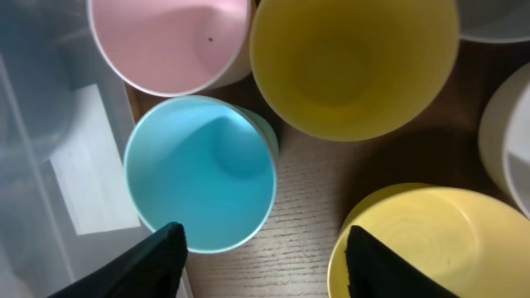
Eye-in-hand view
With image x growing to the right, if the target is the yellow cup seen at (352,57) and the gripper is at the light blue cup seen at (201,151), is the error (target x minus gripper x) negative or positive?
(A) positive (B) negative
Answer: A
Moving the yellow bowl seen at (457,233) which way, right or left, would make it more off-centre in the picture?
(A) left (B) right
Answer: B
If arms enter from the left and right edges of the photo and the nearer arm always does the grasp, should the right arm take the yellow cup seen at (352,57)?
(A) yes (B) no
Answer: A
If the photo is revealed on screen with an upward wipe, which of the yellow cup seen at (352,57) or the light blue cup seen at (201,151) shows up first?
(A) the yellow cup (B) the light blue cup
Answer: B
